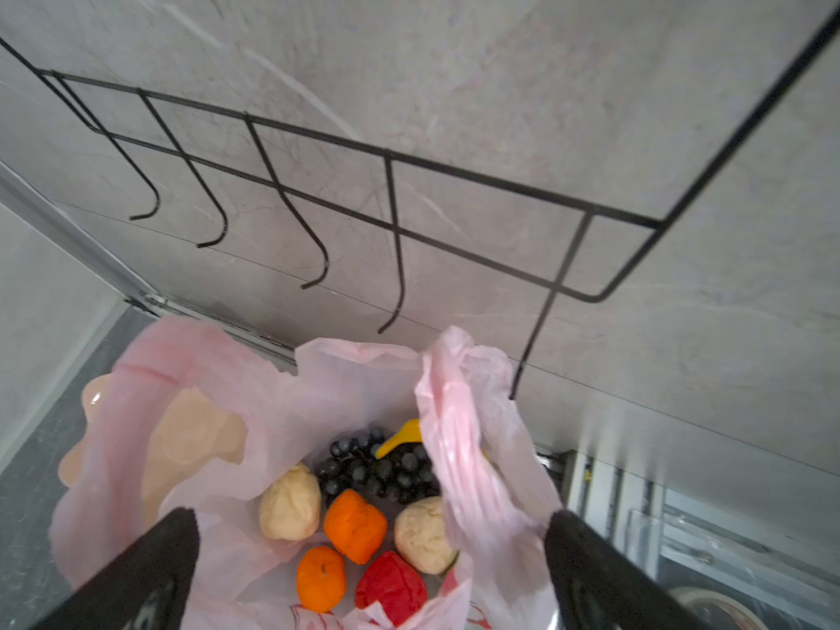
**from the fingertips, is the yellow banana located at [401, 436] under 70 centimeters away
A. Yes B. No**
A. Yes

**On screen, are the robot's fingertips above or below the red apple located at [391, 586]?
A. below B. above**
B. above

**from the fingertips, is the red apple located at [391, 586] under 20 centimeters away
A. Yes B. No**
B. No

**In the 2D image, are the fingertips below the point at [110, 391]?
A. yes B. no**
A. yes

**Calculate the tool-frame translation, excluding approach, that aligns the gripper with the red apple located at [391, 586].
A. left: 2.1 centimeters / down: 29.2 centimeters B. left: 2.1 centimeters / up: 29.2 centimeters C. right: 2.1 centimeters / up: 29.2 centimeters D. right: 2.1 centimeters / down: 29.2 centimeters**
D. right: 2.1 centimeters / down: 29.2 centimeters

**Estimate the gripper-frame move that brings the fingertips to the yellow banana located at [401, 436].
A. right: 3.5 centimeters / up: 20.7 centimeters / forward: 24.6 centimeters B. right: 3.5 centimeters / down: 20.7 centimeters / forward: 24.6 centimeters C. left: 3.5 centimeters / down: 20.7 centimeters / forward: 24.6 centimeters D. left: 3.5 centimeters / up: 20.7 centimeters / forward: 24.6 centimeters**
B. right: 3.5 centimeters / down: 20.7 centimeters / forward: 24.6 centimeters

